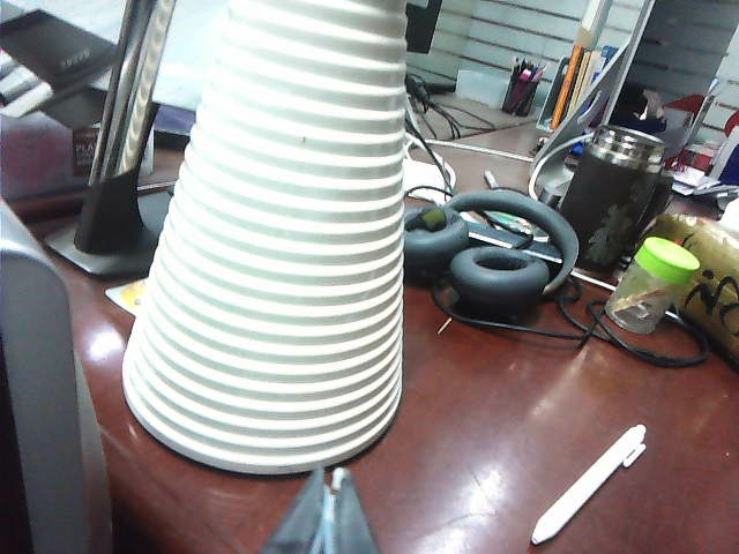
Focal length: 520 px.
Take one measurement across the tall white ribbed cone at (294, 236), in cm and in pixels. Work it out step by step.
Physical size ≈ 12.5 cm
Edge pixels: (160, 235), (402, 238)
Apparent size = √((402 - 160)² + (238 - 235)²) = 242 px
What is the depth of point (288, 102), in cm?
22.2
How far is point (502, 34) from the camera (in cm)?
183.7
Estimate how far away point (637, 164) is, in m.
0.536
